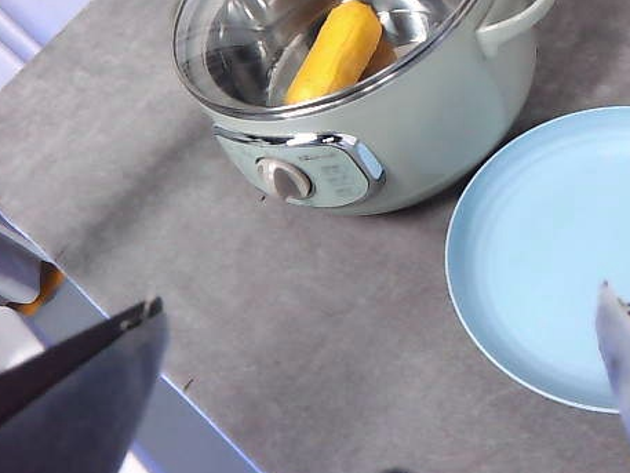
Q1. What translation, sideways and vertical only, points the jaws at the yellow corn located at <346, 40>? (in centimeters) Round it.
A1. left 3 centimetres; up 1 centimetre

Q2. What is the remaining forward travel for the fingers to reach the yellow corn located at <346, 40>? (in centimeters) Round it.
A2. approx. 36 centimetres

